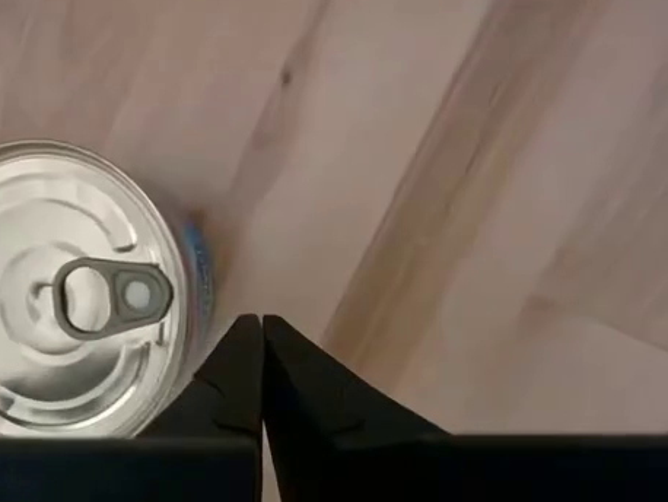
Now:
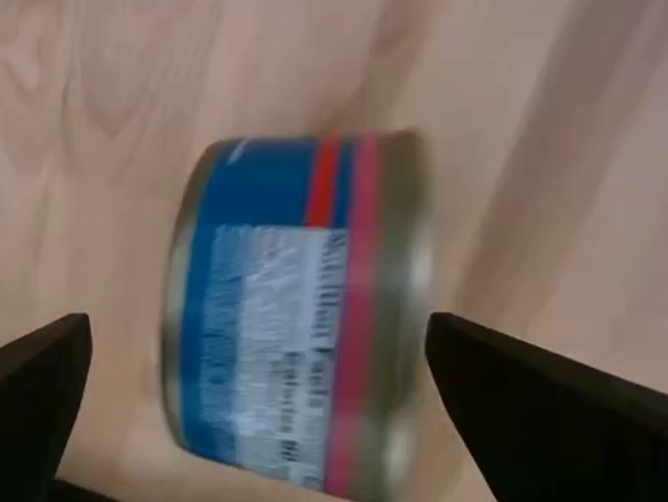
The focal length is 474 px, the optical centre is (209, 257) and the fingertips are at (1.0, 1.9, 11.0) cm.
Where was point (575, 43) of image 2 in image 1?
[424, 173]
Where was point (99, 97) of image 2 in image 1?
[11, 141]
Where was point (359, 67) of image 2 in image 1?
[234, 164]
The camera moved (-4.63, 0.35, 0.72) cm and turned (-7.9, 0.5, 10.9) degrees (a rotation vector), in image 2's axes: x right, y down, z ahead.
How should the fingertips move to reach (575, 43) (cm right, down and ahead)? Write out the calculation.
In image 1: (424, 173)
Lens distortion: small
Corrected for the turn = (424, 173) rotated by (7.9, -0.5, -10.9) degrees = (401, 63)
Disparity in x = 401 - 575 = -174 px
Pixels from centre = 401 - 209 = 192 px
Depth = (focal length * move right - pixels from centre * move ahead) / disparity = (474 * (-4.63) - 192 * 0.72) / (-174) = (-2194.62 - 138.24) / (-174) = -2332.86 / (-174) = 13.4 cm
Right of the camera ≈ 10.5 cm
Down from the camera ≈ -6.1 cm
From the fingertips = (right, down, depth) - fingertips = (10.5, -6.1, 13.4) - (1.0, 1.9, 11.0) = (9.5, -8.0, 2.4) cm
If I closed now, would that point be between the fingertips? no
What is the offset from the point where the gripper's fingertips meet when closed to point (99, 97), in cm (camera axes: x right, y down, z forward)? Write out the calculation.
In image 1: (11, 141)
Lens distortion: small
Corrected for the turn = (11, 141) rotated by (7.9, -0.5, -10.9) degrees = (-27, 111)
Disparity in x = -27 - 99 = -126 px
Pixels from centre = -27 - 209 = -236 px
Depth = (focal length * move right - pixels from centre * move ahead) / disparity = (474 * (-4.63) - (-236) * 0.72) / (-126) = (-2194.62 - (-169.92)) / (-126) = -2024.7 / (-126) = 16.1 cm
Right of the camera = (x - centre x) * depth / focal length = (99 - 209) * 16.1 / 474 = -3.7 cm
Down from the camera = (y - centre y) * depth / focal length = (97 - 257) * 16.1 / 474 = -5.4 cm
From the fingertips = (right, down, depth) - fingertips = (-3.7, -5.4, 16.1) - (1.0, 1.9, 11.0) = (-4.7, -7.3, 5.1) cm
If I closed now, would that point be between the fingertips? no
